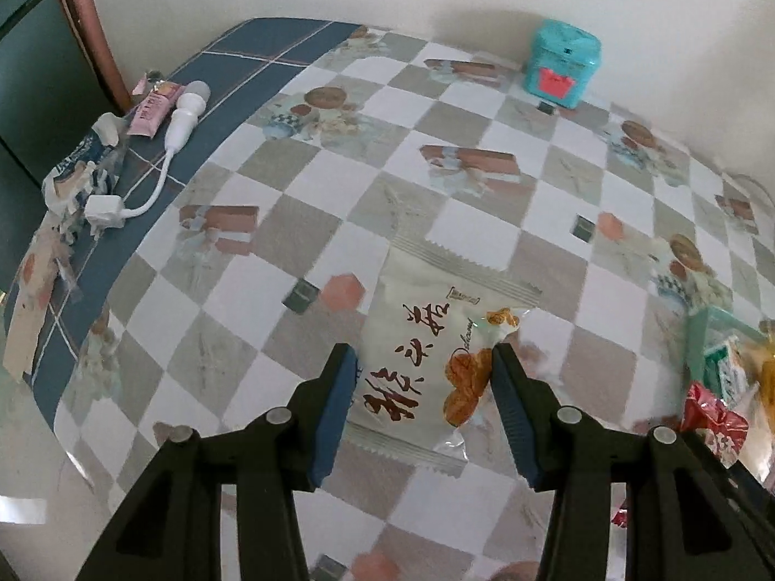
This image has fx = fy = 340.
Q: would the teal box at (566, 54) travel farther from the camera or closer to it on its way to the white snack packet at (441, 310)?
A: closer
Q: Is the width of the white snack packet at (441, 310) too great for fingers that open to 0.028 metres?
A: Yes.
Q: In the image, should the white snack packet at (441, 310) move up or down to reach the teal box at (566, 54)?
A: up
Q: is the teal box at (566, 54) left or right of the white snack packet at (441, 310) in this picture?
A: right
